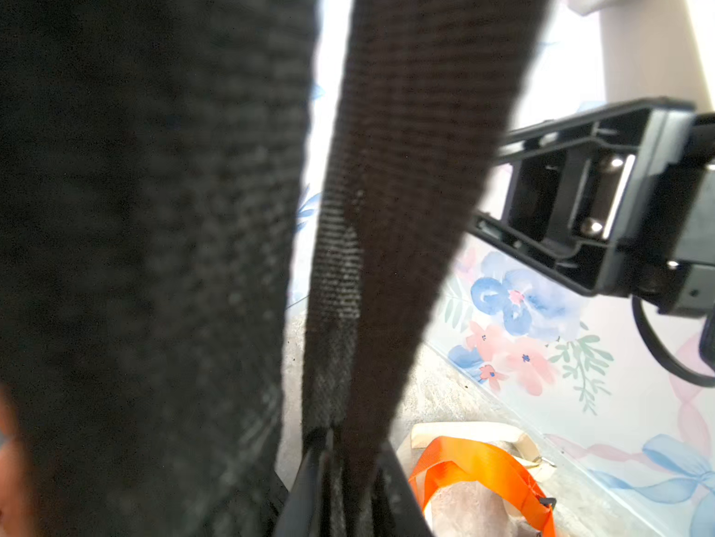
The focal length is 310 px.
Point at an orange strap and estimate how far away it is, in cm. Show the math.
Location: (455, 460)
Endpoints: (415, 467), (545, 496)
Apparent size = sqrt((545 - 415)**2 + (496 - 467)**2) = 133 px
True size ~ 13.8 cm
Distance = focal length * true size / apparent size = 310 * 13.8 / 133 = 32.2 cm
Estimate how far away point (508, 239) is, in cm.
12.7
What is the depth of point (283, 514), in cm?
6.4
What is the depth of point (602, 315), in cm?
41.7
